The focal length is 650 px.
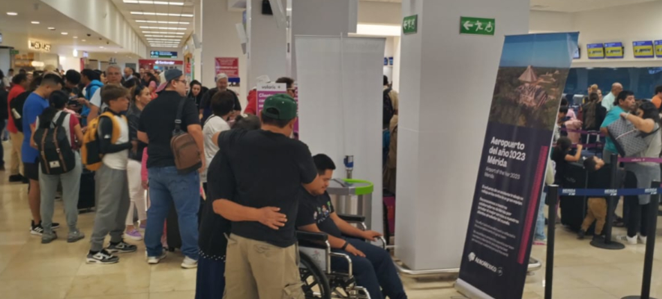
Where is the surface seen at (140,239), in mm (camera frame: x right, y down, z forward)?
(-1754, 827, 6157)

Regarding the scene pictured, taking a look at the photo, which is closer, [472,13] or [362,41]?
[472,13]

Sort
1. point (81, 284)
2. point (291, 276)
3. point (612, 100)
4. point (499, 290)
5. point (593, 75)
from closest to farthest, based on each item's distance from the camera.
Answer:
point (291, 276) → point (499, 290) → point (81, 284) → point (612, 100) → point (593, 75)

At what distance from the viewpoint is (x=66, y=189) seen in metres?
5.91

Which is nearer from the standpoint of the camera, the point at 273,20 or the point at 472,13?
the point at 472,13

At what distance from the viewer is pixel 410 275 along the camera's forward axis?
4.80 meters

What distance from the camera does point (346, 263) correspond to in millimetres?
3630

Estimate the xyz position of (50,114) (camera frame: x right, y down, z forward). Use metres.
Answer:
(-2.40, -0.30, 5.76)

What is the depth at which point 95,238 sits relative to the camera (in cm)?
544

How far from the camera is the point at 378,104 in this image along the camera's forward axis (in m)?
5.50

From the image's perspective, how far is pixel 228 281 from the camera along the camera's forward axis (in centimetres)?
332

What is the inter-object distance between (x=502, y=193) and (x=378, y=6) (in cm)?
1475

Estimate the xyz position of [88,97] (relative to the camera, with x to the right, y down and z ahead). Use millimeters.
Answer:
(-3039, -650, 8407)

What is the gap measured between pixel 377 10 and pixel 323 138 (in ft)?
43.9

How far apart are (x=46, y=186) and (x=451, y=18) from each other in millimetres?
3816

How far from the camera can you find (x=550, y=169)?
17.8 feet

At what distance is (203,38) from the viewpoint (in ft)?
51.4

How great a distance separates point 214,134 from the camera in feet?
17.3

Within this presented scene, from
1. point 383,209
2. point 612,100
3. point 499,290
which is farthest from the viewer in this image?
point 612,100

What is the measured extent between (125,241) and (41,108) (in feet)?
4.77

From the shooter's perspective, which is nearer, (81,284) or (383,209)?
(81,284)

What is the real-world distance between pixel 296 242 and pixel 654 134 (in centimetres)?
439

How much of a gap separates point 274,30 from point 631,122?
6845mm
